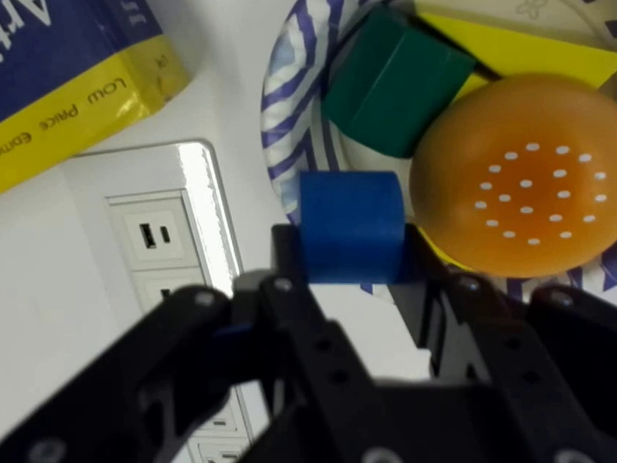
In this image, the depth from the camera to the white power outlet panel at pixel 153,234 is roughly 10.3 inches.
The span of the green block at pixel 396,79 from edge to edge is 1.4 inches.
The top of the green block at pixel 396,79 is 1.4 inches above the table.
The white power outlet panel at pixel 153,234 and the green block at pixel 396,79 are 5.4 inches apart.
